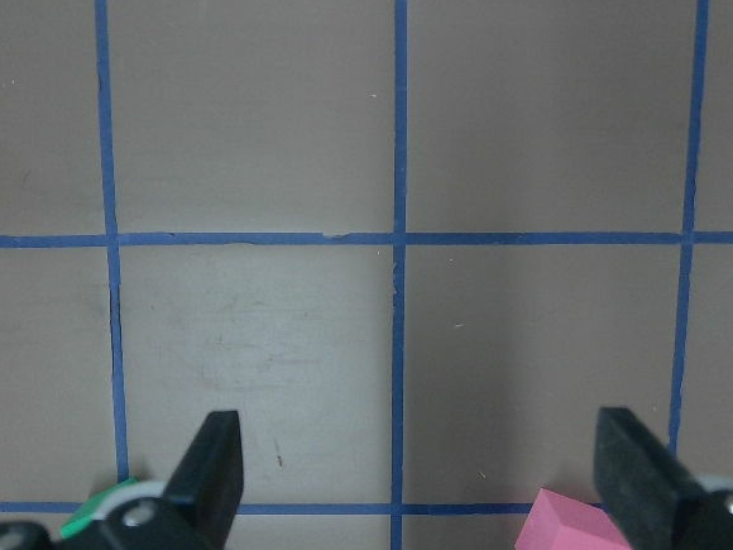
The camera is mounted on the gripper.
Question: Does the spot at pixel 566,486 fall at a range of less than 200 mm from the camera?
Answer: No.

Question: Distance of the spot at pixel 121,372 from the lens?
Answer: It's about 505 mm away.

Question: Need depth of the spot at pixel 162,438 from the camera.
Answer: I'd estimate 512 mm.

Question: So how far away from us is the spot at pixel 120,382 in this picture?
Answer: Looks like 506 mm.

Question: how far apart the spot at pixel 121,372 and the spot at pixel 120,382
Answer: About 9 mm, straight-line.

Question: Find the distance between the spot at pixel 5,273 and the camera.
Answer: The camera is 496 mm from the spot at pixel 5,273.

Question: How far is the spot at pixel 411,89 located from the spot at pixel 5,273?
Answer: About 369 mm apart.

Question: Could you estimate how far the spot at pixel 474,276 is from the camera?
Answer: Roughly 492 mm.

